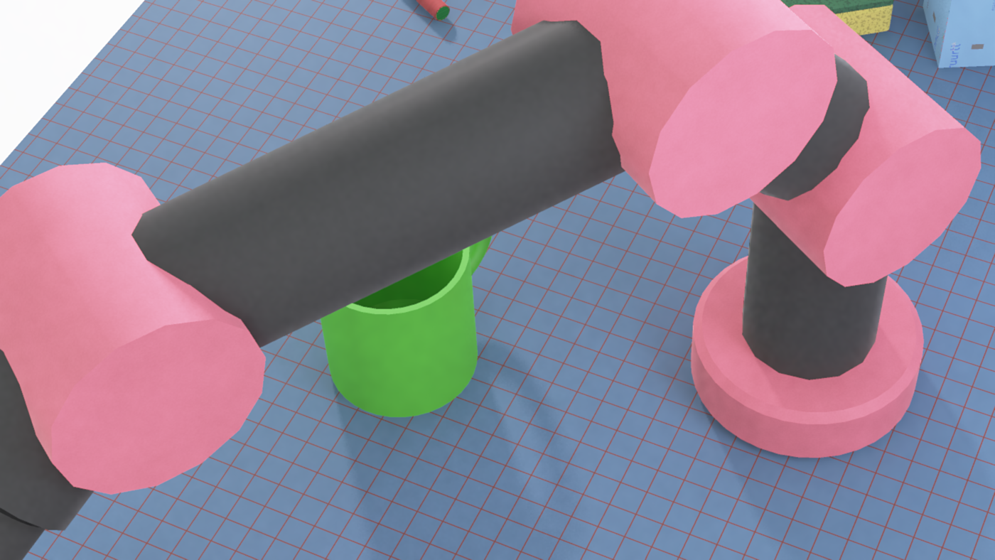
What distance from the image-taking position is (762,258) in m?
0.83

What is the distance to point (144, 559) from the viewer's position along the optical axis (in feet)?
2.83

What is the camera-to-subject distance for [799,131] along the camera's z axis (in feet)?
2.26

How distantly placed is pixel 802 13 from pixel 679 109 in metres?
0.17

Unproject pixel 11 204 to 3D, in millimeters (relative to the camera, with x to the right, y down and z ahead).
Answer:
(-176, -27, 674)

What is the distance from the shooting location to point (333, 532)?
868 millimetres

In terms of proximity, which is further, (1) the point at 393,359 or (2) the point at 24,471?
(1) the point at 393,359

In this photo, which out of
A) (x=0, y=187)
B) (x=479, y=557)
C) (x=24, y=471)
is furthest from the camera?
(x=0, y=187)

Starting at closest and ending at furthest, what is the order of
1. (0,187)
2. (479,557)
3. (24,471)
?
(24,471)
(479,557)
(0,187)

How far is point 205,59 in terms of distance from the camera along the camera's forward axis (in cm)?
108.0

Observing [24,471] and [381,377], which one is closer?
[24,471]

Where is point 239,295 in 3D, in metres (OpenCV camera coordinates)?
(-0.092, 0.005, 0.658)

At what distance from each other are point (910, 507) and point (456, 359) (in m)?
0.23

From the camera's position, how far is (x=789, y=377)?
34.32 inches

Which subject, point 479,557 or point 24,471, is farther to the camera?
point 479,557

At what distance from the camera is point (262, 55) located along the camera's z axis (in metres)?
1.08

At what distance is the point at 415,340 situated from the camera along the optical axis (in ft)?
2.84

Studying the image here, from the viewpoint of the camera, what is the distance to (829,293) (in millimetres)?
822

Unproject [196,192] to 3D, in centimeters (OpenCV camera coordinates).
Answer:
(-11.0, -3.2, 67.5)

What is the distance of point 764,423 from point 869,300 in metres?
0.08

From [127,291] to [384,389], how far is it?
0.868ft

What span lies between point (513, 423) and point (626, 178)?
0.17m
